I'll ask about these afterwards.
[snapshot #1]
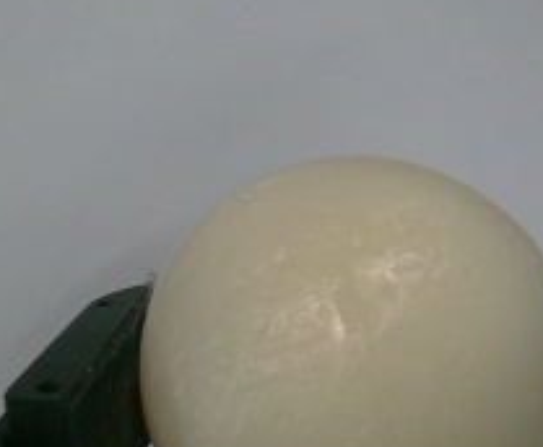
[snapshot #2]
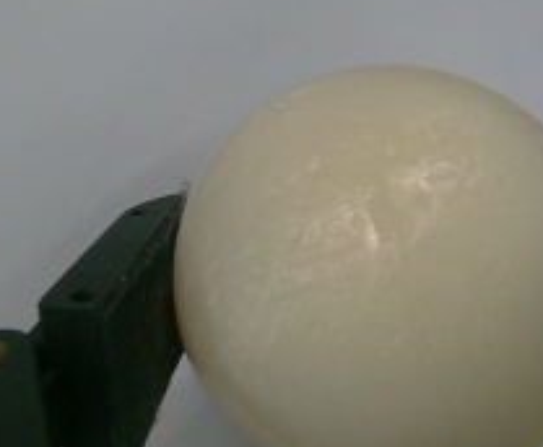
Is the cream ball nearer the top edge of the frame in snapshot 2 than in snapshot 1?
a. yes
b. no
a
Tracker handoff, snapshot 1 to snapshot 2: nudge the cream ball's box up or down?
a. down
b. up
b
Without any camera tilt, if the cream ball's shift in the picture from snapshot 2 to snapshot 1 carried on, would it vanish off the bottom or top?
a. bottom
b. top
a
